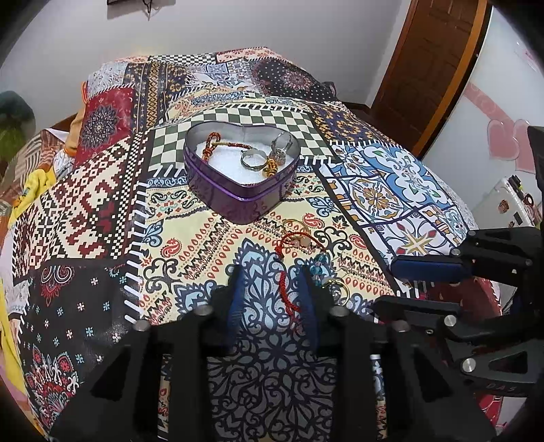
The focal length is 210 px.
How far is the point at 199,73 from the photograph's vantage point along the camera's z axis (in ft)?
1.383

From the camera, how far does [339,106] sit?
0.533m

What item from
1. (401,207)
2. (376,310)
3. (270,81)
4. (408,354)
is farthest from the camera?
(270,81)

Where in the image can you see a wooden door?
(428, 68)

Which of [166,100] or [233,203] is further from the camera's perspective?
[166,100]

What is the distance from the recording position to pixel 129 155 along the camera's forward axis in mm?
175

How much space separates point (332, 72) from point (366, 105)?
2.082ft

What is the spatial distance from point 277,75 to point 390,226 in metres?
0.599

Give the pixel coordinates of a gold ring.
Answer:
[335,287]

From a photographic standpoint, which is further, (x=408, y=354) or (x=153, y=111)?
(x=153, y=111)

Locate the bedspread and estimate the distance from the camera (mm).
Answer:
(391, 190), 207 mm

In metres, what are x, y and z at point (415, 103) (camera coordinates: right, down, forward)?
(1.230, -0.994, 1.281)

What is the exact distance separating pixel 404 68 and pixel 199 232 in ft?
6.998

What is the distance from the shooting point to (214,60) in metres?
0.541

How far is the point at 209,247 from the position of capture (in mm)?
132

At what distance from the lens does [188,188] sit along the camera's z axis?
167 mm

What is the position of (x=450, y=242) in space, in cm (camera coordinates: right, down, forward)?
(16.4, 2.1, 13.9)

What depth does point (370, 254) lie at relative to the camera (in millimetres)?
141

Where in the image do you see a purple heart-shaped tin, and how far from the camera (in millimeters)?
[235, 201], 133 millimeters

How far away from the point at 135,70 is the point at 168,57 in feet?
0.671

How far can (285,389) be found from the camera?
0.081 meters

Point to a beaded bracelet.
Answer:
[216, 141]

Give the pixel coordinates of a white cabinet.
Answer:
(503, 143)
